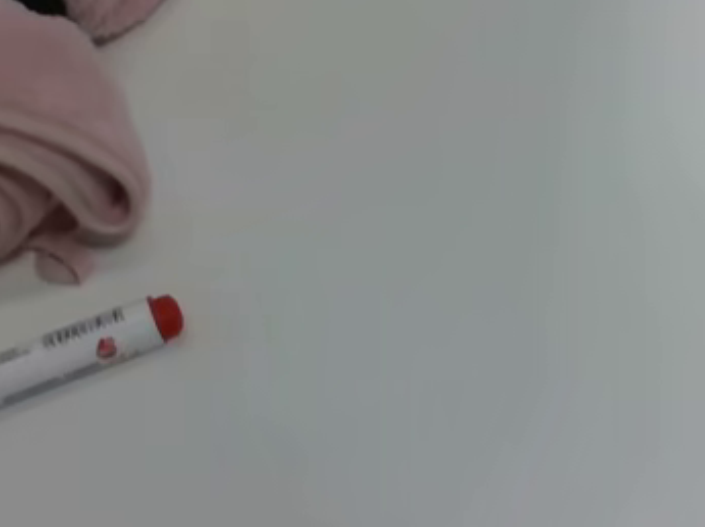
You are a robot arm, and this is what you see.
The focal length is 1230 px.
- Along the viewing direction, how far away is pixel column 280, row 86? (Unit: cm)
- It's about 48.0 centimeters away.
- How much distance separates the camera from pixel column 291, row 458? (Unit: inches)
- Around 15.1 inches.
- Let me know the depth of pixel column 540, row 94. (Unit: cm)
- It's 46.0 centimeters away.
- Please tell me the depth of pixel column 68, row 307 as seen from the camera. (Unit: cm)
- The depth is 43.1 centimeters.
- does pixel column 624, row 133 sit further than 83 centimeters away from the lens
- No
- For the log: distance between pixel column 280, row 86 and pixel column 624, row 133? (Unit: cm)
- Approximately 13.4 centimeters.
